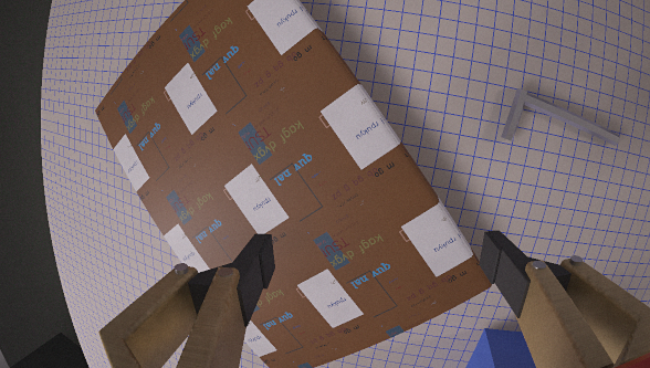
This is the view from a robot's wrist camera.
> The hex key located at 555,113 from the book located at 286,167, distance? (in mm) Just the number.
142
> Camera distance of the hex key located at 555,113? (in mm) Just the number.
139
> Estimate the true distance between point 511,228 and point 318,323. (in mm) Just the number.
125
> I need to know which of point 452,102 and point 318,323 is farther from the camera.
point 318,323
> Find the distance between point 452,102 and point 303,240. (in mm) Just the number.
107
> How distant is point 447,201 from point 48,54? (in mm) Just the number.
353
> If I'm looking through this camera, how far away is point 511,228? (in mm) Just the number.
164
